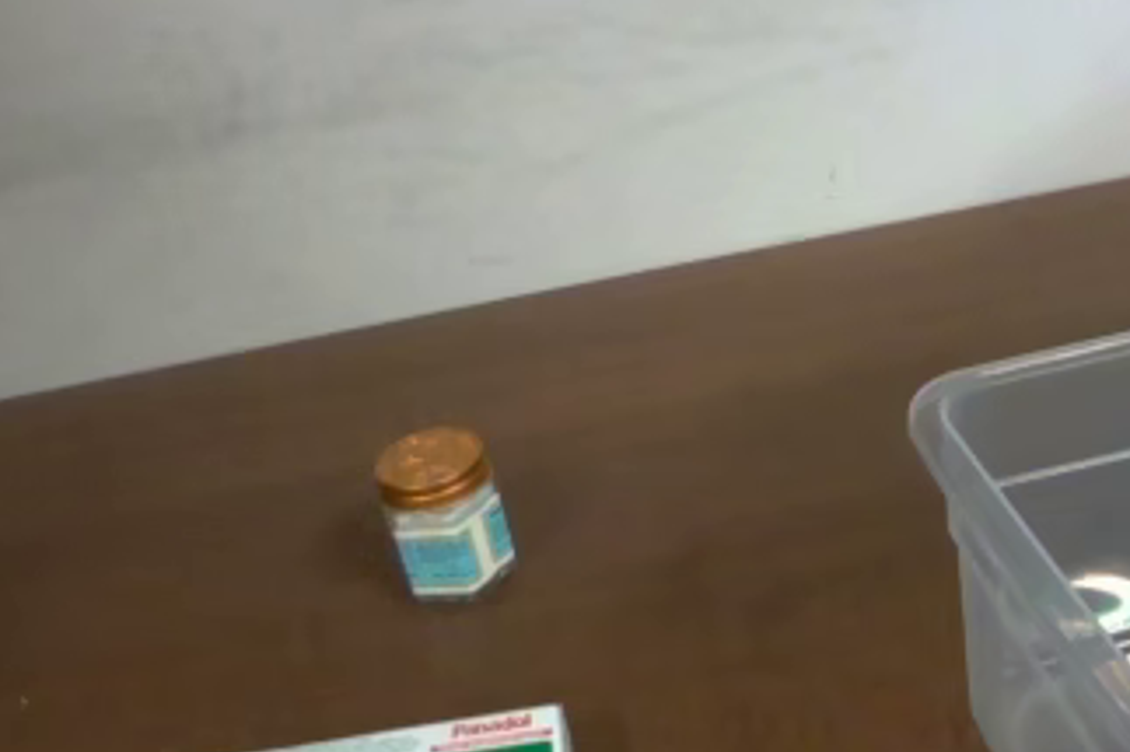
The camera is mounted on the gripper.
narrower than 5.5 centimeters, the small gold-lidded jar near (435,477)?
yes
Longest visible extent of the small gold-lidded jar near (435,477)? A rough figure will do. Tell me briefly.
6 centimeters end to end.
